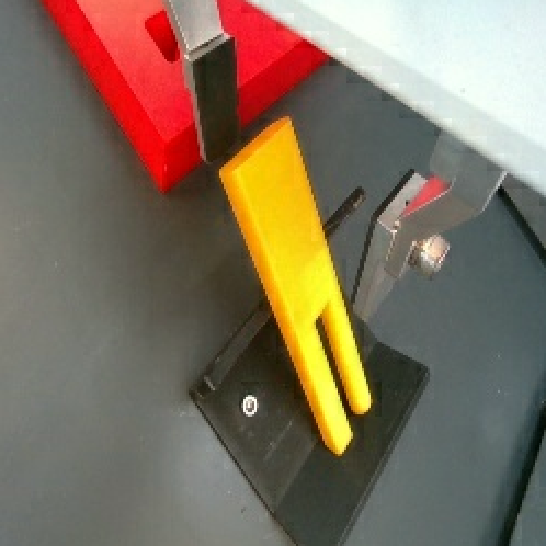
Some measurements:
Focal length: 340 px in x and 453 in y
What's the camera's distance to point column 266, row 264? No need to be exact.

16 cm

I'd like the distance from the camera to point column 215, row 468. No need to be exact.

21 cm

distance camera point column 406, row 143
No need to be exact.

33 cm

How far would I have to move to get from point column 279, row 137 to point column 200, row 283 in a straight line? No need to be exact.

11 cm

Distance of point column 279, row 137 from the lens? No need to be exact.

15 cm

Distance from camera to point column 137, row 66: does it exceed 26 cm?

nope

